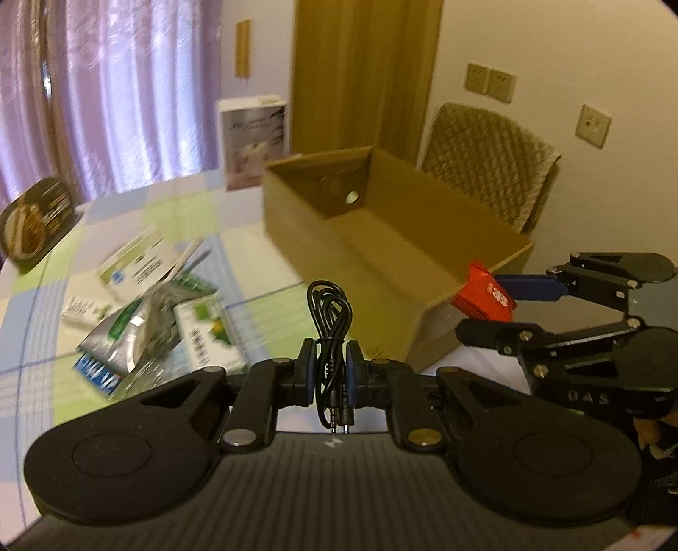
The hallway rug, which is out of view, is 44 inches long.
Question: Determine the distance from the padded chair @ (487, 178) to the white box @ (136, 259).
Answer: 84.7 centimeters

Question: Which sits further from the lens, the white box @ (136, 259) or the padded chair @ (487, 178)?
Answer: the padded chair

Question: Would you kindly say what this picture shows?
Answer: It shows two black grippers holding items at a cloth-covered table with an open cardboard box and a pile of small packages on it.

Question: Estimate the camera's range to the white carton @ (252, 142).
Answer: 59.0 centimeters

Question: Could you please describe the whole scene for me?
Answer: A black gripper in the foreground holds a coiled black cable over a table with a checked cloth, while a second black gripper on the right holds a small red packet. An open cardboard box stands on the table, with assorted small boxes and packets to its left. Lilac curtains, a wooden panel, a chair with a patterned back and some wall outlets or switches are in the background.

Question: Who is nearer to the camera, the silver foil pouch @ (127, 326) or the open cardboard box @ (394, 237)?
Answer: the silver foil pouch

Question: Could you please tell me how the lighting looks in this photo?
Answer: The room is rather dimly lit, with soft light coming through the curtains.

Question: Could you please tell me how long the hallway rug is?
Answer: 44 inches

